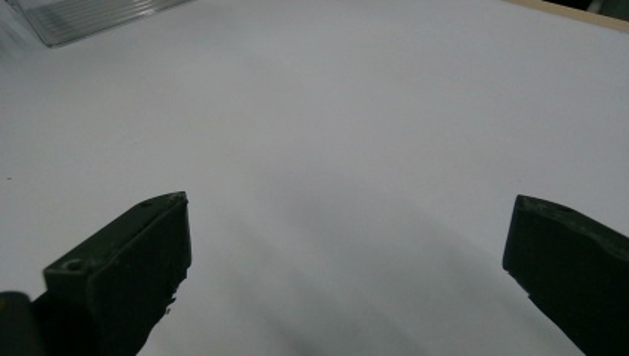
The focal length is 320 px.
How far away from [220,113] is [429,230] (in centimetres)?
15.2

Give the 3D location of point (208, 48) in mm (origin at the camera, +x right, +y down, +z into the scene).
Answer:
(-91, -111, 276)

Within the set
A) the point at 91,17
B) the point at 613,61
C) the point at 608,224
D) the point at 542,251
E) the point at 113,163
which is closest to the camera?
the point at 542,251

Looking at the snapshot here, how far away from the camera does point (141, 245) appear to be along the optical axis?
2.58 inches

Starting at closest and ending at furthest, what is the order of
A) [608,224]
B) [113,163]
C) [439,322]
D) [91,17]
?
[439,322]
[608,224]
[113,163]
[91,17]

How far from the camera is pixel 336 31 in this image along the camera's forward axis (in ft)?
0.96

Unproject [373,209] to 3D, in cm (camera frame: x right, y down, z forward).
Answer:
(3.0, 1.7, 16.6)

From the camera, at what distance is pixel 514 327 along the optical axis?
12.8cm

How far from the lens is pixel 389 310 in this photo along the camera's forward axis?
133 millimetres

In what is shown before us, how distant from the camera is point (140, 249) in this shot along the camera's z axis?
0.07 m

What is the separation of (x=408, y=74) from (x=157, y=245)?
0.743 ft

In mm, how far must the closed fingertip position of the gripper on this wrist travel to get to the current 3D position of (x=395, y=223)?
60

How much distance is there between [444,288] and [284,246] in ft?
0.24

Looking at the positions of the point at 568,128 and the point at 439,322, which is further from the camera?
the point at 568,128

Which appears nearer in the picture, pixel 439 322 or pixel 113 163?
pixel 439 322

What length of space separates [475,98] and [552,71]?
0.08m

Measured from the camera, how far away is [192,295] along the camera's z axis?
0.14 meters

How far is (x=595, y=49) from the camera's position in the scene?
0.27 m

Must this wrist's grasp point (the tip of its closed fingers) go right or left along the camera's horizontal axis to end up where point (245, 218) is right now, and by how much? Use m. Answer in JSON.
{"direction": "left", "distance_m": 0.044}

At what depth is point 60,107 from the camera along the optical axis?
0.734 ft

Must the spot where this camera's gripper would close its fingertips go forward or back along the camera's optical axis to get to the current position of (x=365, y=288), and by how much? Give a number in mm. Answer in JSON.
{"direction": "forward", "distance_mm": 27}

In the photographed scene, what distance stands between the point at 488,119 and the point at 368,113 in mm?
79

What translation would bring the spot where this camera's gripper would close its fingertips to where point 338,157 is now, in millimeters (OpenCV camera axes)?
(6, -18, 78)

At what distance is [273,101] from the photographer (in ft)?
0.74

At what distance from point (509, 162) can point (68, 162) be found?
10.21 inches

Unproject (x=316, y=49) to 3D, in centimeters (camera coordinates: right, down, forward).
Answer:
(0.2, -10.8, 27.2)

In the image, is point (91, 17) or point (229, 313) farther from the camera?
point (91, 17)
